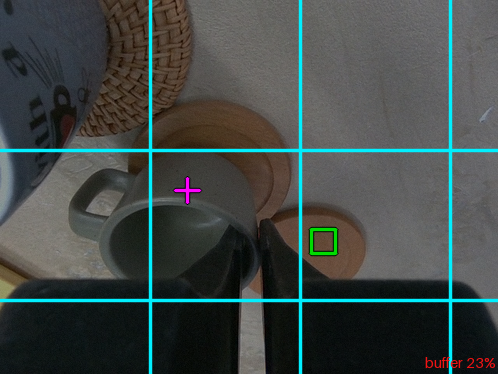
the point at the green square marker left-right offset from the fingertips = right: 4.8 cm
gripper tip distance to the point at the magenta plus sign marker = 4.4 cm
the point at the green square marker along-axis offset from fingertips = 2.1 cm
